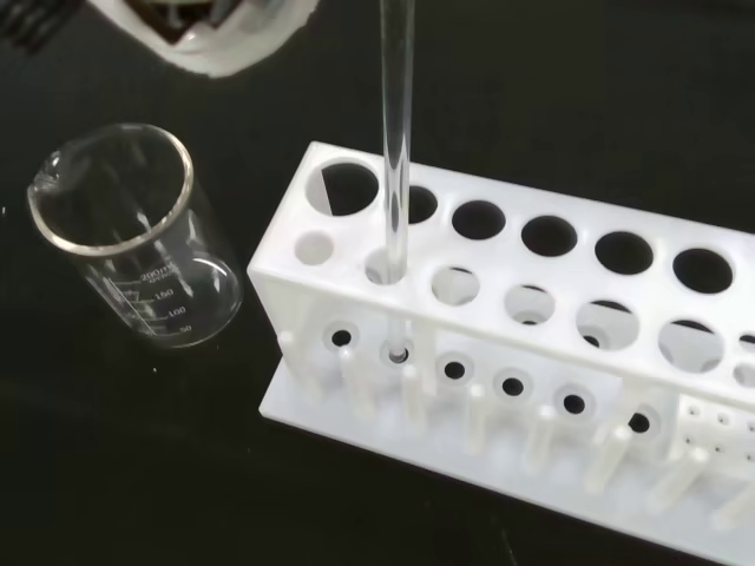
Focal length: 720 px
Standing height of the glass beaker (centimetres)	9.5
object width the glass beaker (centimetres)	5.9
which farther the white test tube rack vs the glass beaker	glass beaker
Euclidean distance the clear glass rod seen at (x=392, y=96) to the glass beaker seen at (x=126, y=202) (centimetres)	18.4
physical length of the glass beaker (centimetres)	10.9
